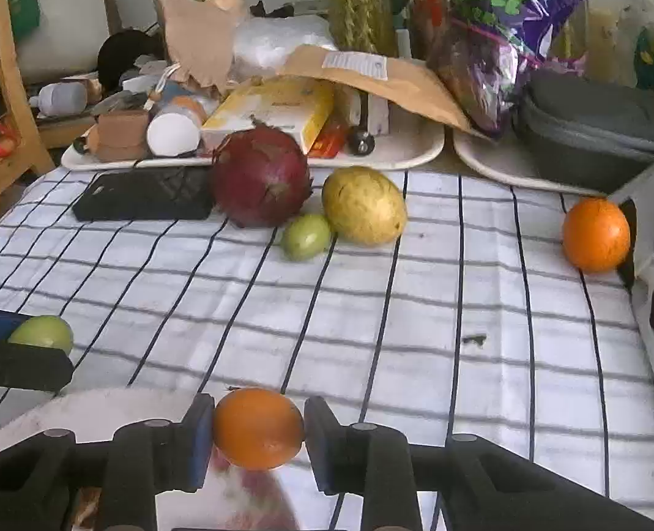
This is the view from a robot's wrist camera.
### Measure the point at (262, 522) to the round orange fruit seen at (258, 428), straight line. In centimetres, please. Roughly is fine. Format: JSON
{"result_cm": 9}

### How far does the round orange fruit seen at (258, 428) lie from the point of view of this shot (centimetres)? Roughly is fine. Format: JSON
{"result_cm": 12}

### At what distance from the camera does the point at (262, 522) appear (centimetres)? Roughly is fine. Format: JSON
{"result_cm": 18}

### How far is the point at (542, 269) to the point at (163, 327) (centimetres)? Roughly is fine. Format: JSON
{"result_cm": 26}

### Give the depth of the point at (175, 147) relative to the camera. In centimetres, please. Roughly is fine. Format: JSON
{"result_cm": 43}

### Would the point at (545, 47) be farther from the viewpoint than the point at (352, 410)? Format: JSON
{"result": true}

